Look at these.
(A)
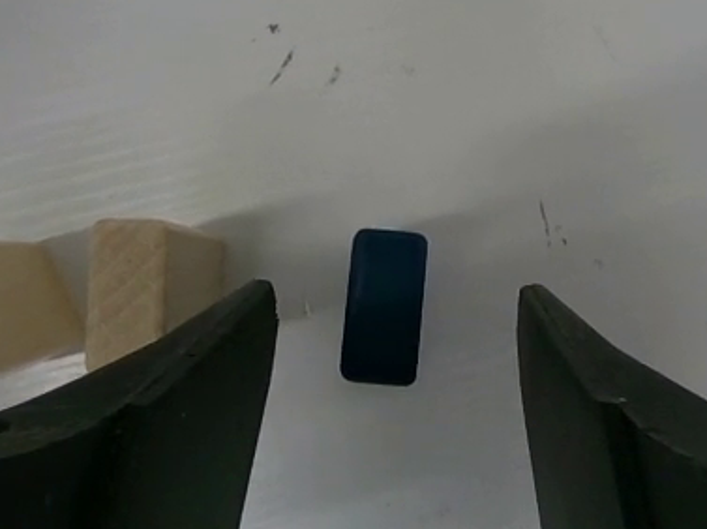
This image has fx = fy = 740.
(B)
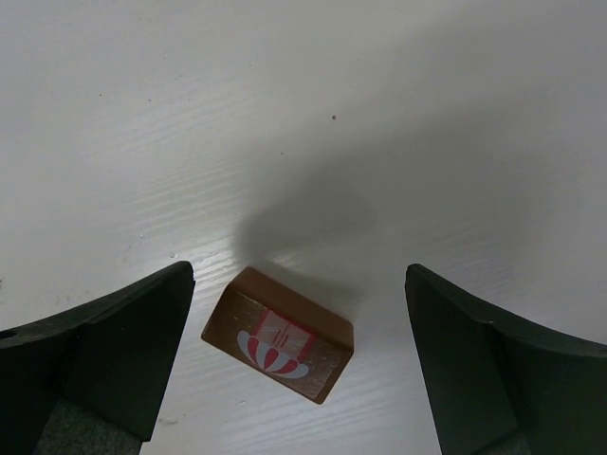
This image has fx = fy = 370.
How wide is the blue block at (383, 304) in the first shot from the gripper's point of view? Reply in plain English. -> About 15 millimeters, judging by the image.
